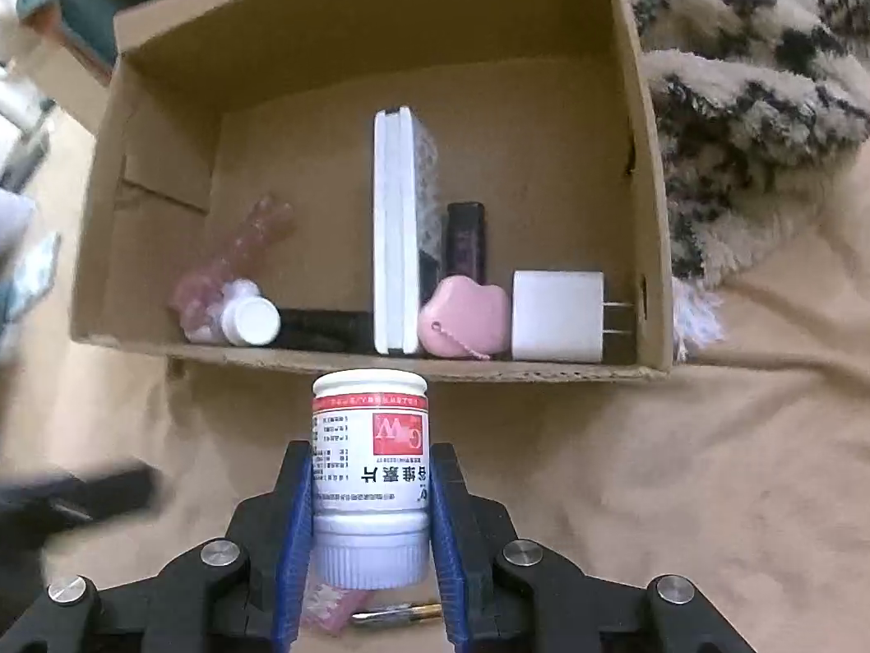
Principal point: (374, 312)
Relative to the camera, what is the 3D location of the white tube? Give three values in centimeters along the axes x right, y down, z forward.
[-6.2, -0.5, 25.5]
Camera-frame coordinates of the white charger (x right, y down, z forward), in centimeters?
[8.3, -0.7, 21.6]
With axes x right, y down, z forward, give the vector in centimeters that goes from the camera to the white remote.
[1.0, -4.7, 23.3]
